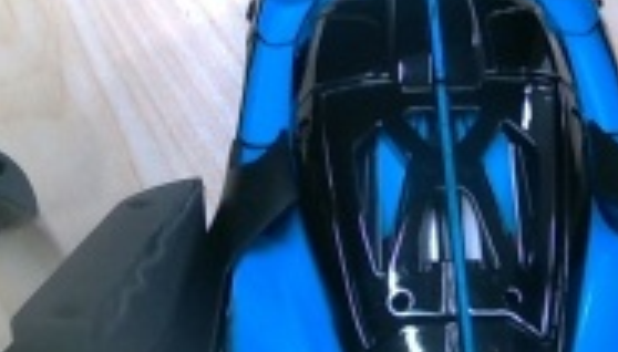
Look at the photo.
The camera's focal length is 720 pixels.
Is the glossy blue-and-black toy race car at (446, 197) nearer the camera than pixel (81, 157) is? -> yes
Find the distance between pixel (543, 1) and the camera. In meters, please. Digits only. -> 0.118
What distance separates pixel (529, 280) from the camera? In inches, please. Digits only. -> 3.1
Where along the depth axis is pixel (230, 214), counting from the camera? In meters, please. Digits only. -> 0.092
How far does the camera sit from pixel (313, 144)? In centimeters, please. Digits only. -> 9.2
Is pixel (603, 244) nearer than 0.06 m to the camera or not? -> no
